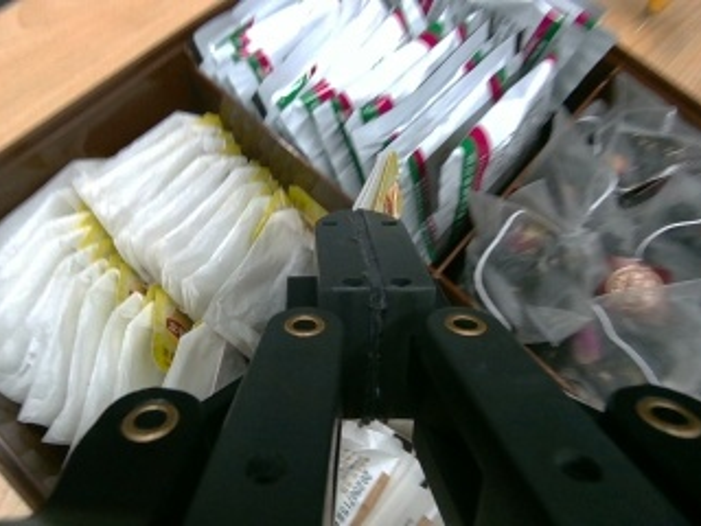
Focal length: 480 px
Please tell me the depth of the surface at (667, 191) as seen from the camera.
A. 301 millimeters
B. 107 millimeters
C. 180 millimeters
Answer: C.
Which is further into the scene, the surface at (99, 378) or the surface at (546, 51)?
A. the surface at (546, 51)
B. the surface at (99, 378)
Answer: A.
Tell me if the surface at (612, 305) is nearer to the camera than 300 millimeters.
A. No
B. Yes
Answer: B.
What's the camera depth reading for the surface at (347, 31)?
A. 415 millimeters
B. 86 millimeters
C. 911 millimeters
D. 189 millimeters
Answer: D.
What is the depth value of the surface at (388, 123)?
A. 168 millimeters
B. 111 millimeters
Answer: A.
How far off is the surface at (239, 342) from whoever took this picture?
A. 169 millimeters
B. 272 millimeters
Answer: A.
